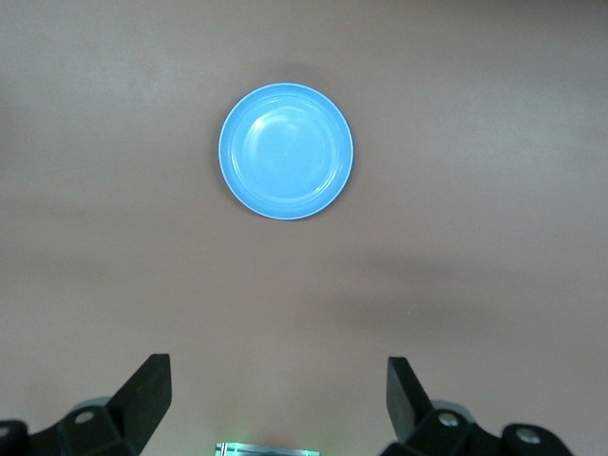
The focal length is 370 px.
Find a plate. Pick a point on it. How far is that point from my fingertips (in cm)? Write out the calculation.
Where the fingertips would meet: at (282, 363), depth: about 16.4 cm
Plate: at (286, 140), depth: about 55.7 cm
Ahead = object depth - fingertip depth = 55.7 - 16.4 = 39.3 cm
Right of the fingertips: about -1.9 cm
Down from the fingertips: about -19.5 cm
Distance = sqrt(ahead^2 + right^2 + down^2) = sqrt(39.3^2 + (-1.9)^2 + (-19.5)^2) = 43.9 cm
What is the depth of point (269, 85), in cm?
53.0
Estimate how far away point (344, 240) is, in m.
0.603
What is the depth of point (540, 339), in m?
0.660
